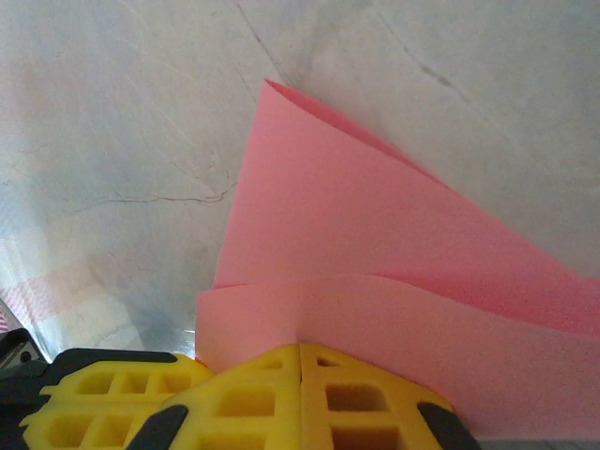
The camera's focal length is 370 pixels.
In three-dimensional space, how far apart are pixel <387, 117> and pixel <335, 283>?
35 millimeters
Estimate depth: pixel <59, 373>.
117 millimeters
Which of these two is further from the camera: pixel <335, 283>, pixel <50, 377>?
pixel <50, 377>
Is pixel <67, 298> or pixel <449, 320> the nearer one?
pixel <449, 320>
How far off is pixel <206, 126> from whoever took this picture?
88 millimeters
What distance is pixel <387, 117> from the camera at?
57 millimeters
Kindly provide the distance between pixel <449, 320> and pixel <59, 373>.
120 millimeters
